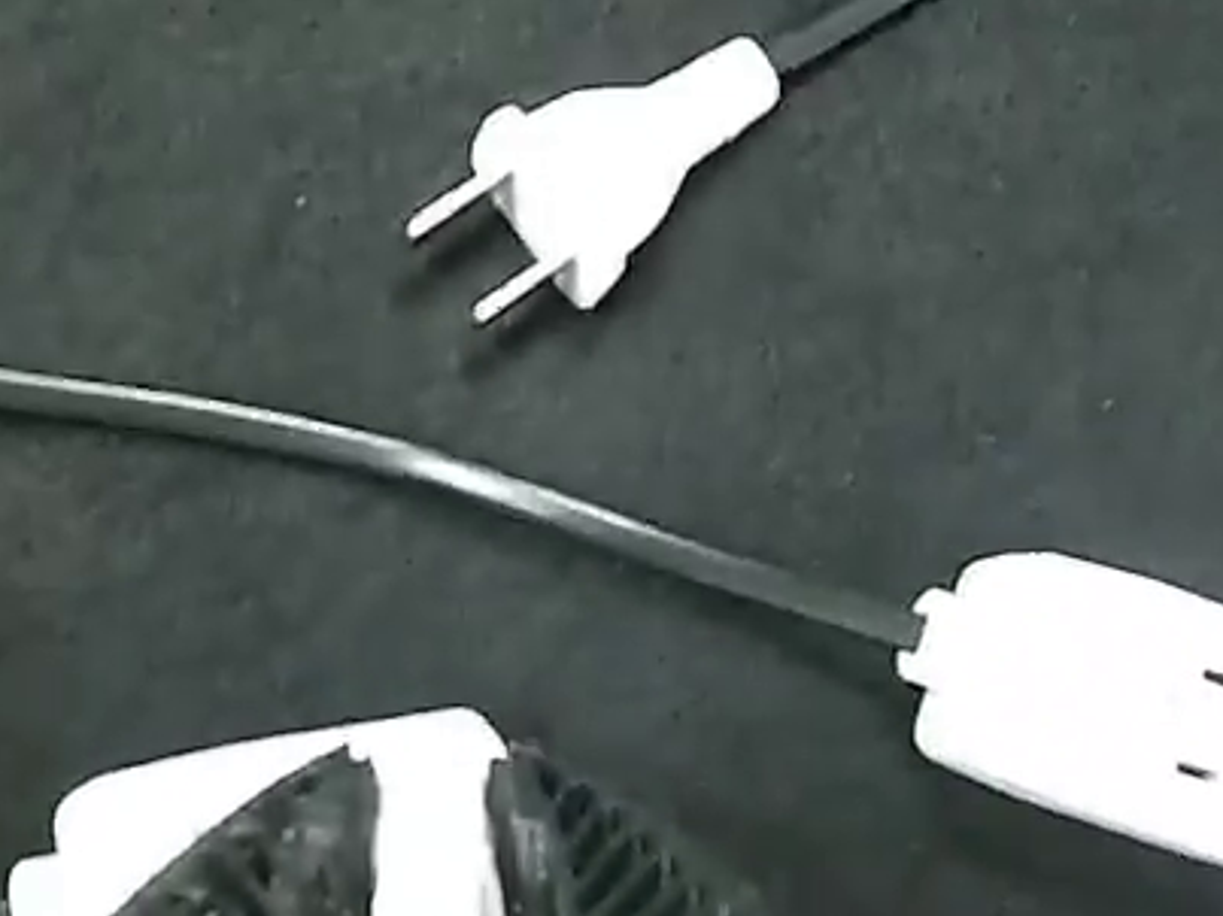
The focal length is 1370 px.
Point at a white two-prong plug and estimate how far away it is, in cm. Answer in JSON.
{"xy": [587, 171], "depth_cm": 16.2}
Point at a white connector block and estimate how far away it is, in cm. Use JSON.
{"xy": [1112, 699], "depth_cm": 16.2}
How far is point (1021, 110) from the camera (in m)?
0.19
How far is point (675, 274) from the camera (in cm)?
17.7
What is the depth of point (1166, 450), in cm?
18.9
